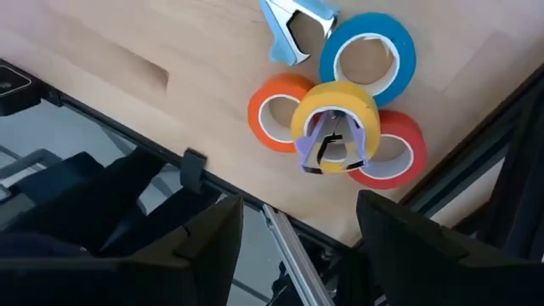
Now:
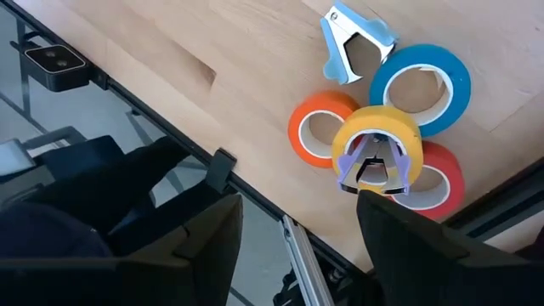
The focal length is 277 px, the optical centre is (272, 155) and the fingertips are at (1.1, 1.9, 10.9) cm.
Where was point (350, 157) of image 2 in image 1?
[310, 138]
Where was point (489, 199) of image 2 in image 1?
[453, 157]
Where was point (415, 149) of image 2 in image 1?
[370, 121]
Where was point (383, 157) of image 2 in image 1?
[342, 133]
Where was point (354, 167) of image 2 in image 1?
[315, 147]
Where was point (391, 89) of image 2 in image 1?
[340, 63]
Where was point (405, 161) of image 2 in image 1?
[361, 134]
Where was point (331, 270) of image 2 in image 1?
[321, 250]
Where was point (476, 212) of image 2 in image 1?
[443, 173]
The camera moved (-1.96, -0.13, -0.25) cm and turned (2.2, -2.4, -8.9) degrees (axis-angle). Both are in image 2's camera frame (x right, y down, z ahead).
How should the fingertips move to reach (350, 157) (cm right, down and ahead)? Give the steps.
Match in image 1: (310, 138)
Lens distortion: small
Corrected for the turn = (310, 138) rotated by (-2.2, 2.4, 8.9) degrees = (323, 156)
Parallax in x = 323 − 350 = -27 px
Pixels from centre = 323 − 272 = 51 px
Depth = (focal length × move right − pixels from centre × move ahead) / parallax = (277 × (-1.96) − 51 × (-0.25)) / (-27) = (-542.92 − (-12.75)) / (-27) = -530.17 / (-27) = 19.6 cm
Right of the camera = (x − centre x) × depth / focal length = (350 − 272) × 19.6 / 277 = 5.5 cm
Down from the camera = (y − centre y) × depth / focal length = (157 − 155) × 19.6 / 277 = 0.1 cm
Offset = (right, down, depth) − fingertips = (5.5, 0.1, 19.6) − (1.1, 1.9, 10.9) = (4.4, -1.8, 8.7) cm
Is that point where the fingertips would close? no
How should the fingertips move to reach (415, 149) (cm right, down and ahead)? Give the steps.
Match in image 1: (370, 121)
Lens distortion: small
Corrected for the turn = (370, 121) rotated by (-2.2, 2.4, 8.9) degrees = (386, 148)
Parallax in x = 386 − 415 = -29 px
Pixels from centre = 386 − 272 = 114 px
Depth = (focal length × move right − pixels from centre × move ahead) / parallax = (277 × (-1.96) − 114 × (-0.25)) / (-29) = (-542.92 − (-28.5)) / (-29) = -514.42 / (-29) = 17.7 cm
Right of the camera = (x − centre x) × depth / focal length = (415 − 272) × 17.7 / 277 = 9.1 cm
Down from the camera = (y − centre y) × depth / focal length = (149 − 155) × 17.7 / 277 = -0.4 cm
Offset = (right, down, depth) − fingertips = (9.1, -0.4, 17.7) − (1.1, 1.9, 10.9) = (8.0, -2.3, 6.8) cm
Is that point where the fingertips would close? no
